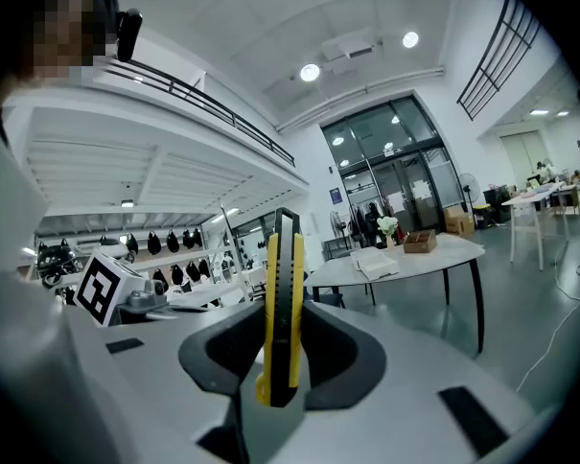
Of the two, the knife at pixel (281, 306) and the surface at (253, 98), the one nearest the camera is the knife at pixel (281, 306).
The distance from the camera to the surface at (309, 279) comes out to 1.08 metres.
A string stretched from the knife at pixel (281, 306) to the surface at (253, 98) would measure 4.92 metres.
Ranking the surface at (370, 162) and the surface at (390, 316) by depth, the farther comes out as the surface at (370, 162).
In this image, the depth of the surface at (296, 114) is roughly 4.16 metres.
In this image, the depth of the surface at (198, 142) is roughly 1.37 metres.
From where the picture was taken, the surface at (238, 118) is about 2.46 metres away.
